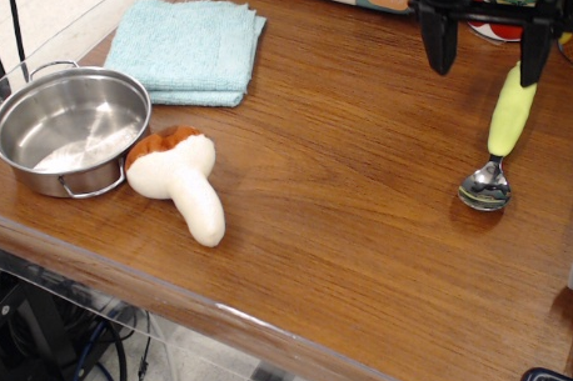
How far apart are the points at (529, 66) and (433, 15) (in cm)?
6.5
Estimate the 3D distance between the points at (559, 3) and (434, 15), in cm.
7.2
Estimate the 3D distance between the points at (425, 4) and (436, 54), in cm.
3.5
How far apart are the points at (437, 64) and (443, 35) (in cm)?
2.3
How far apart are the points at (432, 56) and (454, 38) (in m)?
0.024
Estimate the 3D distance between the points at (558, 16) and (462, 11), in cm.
5.7
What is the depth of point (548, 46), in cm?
43.9
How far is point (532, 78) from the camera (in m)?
0.462
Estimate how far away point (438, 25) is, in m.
0.460
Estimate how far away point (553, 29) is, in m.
0.432
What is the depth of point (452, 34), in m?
0.485
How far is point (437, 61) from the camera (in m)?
0.482
